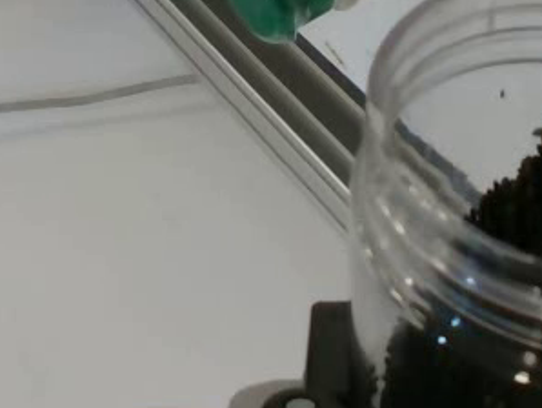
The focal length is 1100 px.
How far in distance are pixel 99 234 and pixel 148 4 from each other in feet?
0.665

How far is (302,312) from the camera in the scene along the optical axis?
0.747m

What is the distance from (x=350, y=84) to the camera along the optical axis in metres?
0.766

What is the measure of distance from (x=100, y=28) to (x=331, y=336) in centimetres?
80.9

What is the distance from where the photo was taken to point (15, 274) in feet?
2.613

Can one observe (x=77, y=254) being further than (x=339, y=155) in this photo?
Yes

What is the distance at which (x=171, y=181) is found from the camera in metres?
0.831

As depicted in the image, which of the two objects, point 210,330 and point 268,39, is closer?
point 268,39

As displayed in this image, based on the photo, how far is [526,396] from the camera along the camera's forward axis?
0.138m

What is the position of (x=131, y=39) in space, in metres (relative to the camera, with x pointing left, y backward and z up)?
(0.118, -0.930, 0.140)

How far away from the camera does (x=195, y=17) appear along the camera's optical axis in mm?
827

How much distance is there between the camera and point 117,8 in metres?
0.955

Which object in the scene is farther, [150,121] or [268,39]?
[150,121]

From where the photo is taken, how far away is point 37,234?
0.817 meters

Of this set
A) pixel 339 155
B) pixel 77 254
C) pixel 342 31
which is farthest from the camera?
pixel 77 254

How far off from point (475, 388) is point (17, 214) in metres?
0.722

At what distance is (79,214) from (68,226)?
13 mm

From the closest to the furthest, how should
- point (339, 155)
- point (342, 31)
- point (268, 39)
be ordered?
1. point (268, 39)
2. point (342, 31)
3. point (339, 155)

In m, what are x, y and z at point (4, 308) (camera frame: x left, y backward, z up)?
(0.186, -0.780, -0.073)

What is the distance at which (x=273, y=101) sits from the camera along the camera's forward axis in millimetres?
764

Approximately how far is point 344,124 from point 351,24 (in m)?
0.190

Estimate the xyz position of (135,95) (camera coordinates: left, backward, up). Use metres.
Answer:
(0.110, -0.891, 0.088)

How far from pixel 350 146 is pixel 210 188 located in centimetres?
14.3
